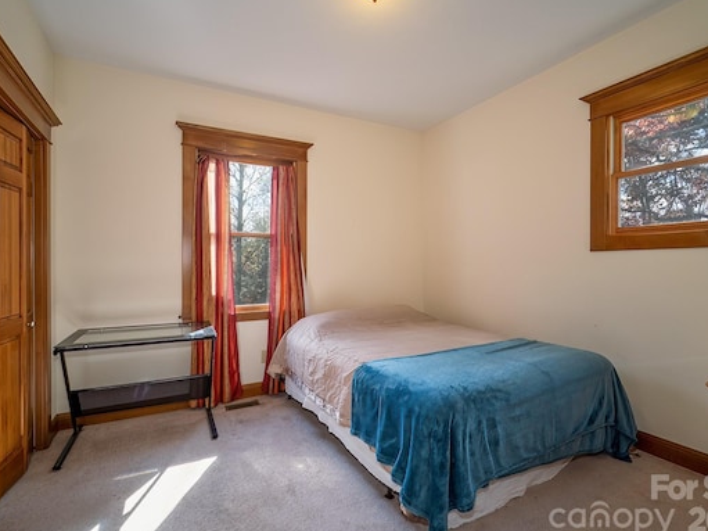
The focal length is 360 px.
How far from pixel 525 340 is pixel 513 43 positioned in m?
2.16

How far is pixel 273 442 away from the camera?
2541 mm

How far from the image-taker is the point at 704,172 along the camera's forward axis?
7.06ft

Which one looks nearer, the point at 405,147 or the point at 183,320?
the point at 183,320

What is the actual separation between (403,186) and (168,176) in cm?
249

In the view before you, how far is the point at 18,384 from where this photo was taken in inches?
84.1

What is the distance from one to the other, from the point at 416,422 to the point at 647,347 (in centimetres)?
181

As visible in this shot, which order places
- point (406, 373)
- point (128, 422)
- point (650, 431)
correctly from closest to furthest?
point (406, 373) → point (650, 431) → point (128, 422)

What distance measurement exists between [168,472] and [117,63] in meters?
3.01

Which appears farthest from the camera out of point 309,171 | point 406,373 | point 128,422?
point 309,171

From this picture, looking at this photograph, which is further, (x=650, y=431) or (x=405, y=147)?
(x=405, y=147)

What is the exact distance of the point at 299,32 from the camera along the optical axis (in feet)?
7.83

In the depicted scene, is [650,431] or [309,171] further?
[309,171]

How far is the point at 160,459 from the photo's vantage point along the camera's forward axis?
2.32 meters

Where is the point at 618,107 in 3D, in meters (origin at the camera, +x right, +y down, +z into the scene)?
(1.83, -1.09, 2.46)

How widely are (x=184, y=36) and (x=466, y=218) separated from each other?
288 centimetres

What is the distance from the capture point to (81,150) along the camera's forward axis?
107 inches

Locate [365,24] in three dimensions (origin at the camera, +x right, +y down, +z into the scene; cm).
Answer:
(7, -157, 230)

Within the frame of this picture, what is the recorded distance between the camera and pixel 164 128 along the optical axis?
9.83ft

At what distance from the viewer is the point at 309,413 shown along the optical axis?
301 centimetres

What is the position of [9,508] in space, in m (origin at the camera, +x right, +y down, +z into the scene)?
(-1.78, 1.25, 1.84)

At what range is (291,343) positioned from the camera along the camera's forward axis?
10.2 ft

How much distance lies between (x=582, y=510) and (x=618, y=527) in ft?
0.48
